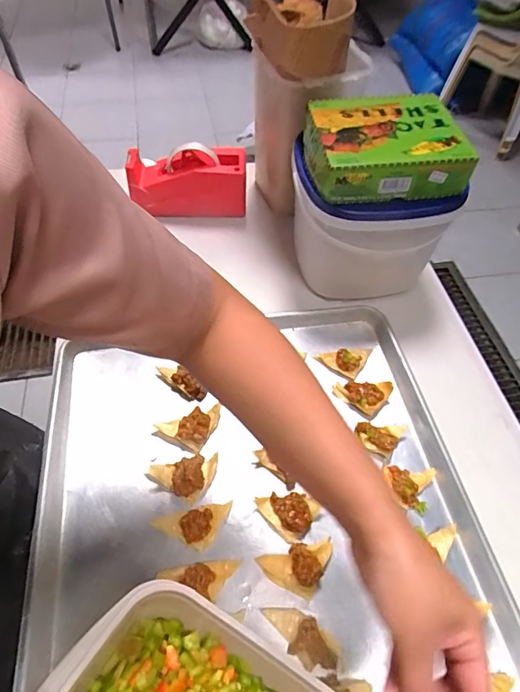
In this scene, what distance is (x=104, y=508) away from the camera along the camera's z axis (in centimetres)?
48.4

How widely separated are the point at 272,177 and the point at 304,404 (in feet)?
2.055

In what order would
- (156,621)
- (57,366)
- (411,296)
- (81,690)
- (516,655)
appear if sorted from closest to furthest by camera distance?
1. (81,690)
2. (156,621)
3. (516,655)
4. (57,366)
5. (411,296)

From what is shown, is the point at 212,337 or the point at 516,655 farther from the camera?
the point at 516,655

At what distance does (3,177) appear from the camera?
15.5 centimetres

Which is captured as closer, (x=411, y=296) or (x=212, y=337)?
(x=212, y=337)

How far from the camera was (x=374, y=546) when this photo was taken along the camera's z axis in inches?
10.79

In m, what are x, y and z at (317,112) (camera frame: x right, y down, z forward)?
(0.077, -0.312, 0.571)

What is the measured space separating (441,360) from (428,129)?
32.5 cm

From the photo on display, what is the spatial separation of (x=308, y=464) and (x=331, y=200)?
0.364 meters

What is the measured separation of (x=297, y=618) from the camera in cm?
41.2

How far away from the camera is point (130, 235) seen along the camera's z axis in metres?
0.239

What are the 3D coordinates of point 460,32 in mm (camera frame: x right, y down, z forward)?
(1047, -1640, 2237)

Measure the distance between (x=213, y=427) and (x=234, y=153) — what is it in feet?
1.610

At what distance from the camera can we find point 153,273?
253 millimetres

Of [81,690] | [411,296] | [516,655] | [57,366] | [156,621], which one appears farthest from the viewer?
[411,296]

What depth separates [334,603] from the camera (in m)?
0.436

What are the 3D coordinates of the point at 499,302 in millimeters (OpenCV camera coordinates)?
(989, -181, 1768)

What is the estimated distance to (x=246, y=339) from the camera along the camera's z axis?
1.020ft

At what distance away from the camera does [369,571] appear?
0.275 m

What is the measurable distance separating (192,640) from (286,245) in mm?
589

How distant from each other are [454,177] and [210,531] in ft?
1.654

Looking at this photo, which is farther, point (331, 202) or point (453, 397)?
point (453, 397)
